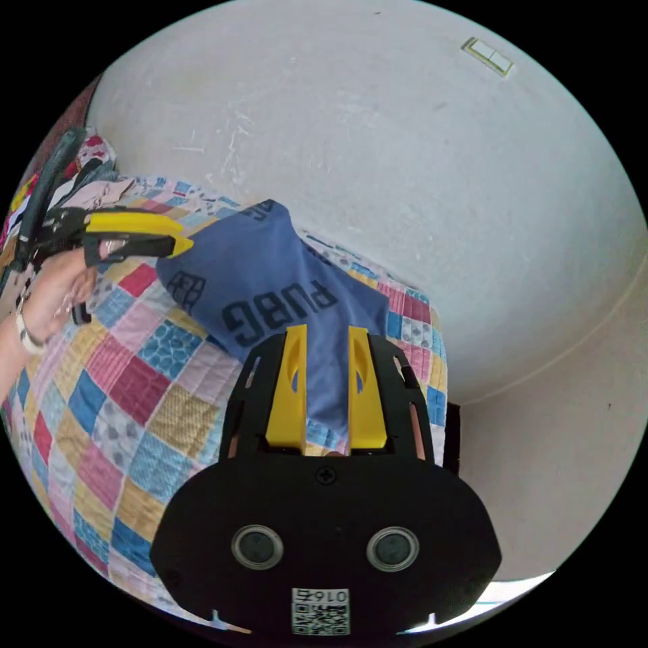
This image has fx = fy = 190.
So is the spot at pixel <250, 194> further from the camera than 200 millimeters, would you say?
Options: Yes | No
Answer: Yes
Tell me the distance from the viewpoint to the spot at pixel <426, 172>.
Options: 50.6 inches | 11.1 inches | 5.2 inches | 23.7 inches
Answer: 11.1 inches
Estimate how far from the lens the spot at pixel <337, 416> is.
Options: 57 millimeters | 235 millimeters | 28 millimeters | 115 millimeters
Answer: 235 millimeters
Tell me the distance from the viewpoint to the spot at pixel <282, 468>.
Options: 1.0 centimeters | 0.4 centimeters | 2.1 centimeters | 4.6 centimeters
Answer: 4.6 centimeters
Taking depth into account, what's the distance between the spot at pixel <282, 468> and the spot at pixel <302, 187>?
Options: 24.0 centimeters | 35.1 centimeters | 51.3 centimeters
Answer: 51.3 centimeters
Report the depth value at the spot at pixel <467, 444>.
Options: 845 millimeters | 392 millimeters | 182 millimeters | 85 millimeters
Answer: 845 millimeters
